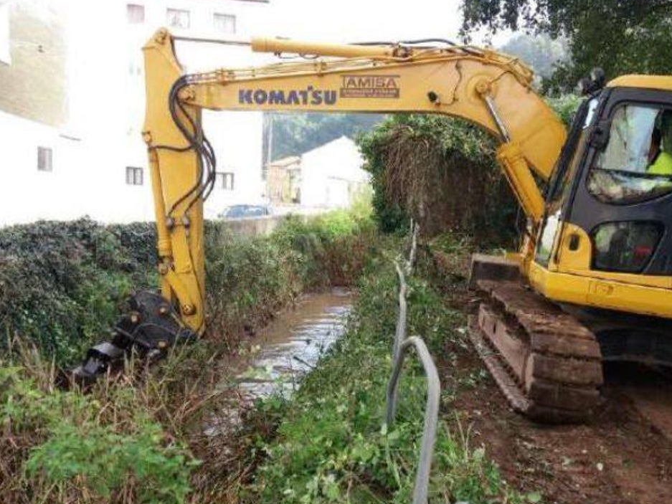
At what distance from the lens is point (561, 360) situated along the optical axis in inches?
177

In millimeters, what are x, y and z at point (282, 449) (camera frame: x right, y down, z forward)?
(-331, 1219, 4041)

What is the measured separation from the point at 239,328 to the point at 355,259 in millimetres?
6991

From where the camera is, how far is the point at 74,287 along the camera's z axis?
7.97 m

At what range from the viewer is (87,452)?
349cm

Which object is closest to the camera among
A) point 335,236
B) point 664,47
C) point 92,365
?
point 92,365

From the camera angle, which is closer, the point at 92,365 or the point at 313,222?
the point at 92,365

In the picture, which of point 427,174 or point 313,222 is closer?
point 427,174

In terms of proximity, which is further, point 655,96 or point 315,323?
point 315,323

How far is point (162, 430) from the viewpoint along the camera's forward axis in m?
4.38

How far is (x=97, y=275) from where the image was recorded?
8.57 m

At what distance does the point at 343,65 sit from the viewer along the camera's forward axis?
6253mm

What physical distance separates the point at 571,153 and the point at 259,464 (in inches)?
142

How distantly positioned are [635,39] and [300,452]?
9.58 metres

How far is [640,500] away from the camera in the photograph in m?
3.70

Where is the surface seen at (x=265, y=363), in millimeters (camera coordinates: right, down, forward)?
(-874, 1382, 8160)

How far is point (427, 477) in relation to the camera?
6.64 ft

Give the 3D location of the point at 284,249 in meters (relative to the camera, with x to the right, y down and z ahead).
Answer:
(-1.10, -0.06, 13.93)

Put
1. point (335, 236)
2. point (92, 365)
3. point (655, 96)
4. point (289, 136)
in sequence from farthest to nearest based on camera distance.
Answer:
point (289, 136), point (335, 236), point (92, 365), point (655, 96)

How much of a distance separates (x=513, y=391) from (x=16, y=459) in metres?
3.51

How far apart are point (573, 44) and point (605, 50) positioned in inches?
19.7

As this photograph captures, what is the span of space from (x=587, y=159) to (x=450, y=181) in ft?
19.8

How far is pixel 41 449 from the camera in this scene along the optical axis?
3.41 meters
